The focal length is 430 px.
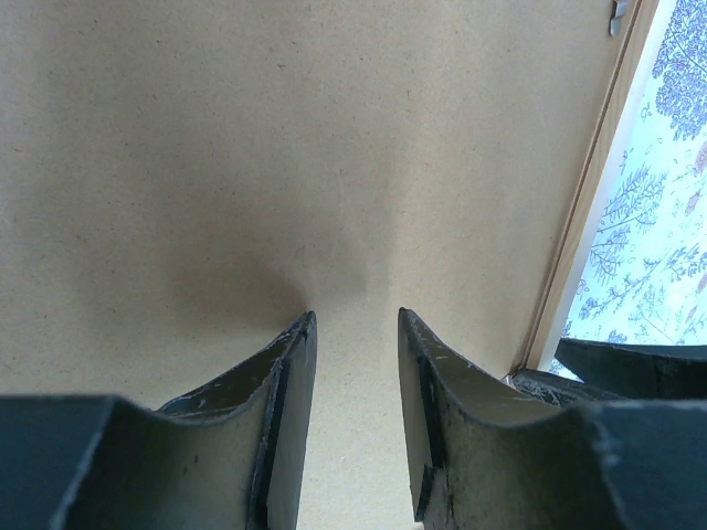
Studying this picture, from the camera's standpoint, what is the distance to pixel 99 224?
11.0 centimetres

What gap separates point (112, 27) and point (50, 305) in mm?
70

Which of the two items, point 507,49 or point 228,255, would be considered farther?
point 507,49

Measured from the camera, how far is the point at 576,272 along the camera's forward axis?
9.37 inches

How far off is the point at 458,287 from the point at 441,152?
63 millimetres

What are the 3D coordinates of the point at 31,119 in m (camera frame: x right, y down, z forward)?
(-0.073, -0.033, 0.096)

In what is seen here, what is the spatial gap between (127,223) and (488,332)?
17.2 centimetres

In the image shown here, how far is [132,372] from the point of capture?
12.9 cm

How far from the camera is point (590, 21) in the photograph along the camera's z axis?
17.9 centimetres

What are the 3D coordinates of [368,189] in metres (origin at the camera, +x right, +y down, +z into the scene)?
(0.003, -0.026, 0.148)

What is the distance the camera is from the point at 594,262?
0.913 ft

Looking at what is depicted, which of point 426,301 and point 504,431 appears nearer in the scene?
point 504,431

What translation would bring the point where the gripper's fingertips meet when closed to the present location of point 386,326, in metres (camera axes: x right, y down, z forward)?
(0.013, 0.005, 0.028)

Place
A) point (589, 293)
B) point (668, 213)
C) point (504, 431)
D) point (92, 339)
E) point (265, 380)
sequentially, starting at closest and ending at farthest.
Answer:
1. point (504, 431)
2. point (265, 380)
3. point (92, 339)
4. point (589, 293)
5. point (668, 213)

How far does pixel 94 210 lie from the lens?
10.8cm

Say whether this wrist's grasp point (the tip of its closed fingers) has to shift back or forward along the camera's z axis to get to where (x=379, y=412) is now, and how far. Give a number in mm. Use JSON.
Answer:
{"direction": "forward", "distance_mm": 48}

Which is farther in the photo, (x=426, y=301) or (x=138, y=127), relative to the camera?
(x=426, y=301)

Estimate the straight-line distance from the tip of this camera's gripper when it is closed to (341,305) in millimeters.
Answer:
14

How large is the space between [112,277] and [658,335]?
46.6cm

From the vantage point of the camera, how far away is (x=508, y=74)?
164 millimetres

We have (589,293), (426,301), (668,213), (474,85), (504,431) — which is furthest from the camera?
(668,213)

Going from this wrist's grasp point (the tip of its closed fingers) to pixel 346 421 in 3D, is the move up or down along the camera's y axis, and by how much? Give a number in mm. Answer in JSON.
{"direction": "down", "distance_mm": 47}

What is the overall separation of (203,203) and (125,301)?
35mm

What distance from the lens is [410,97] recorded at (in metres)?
0.143

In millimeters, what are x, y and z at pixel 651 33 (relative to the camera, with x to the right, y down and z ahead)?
(138, -111, 203)

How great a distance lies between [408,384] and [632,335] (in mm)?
339

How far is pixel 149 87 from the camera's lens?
0.341ft
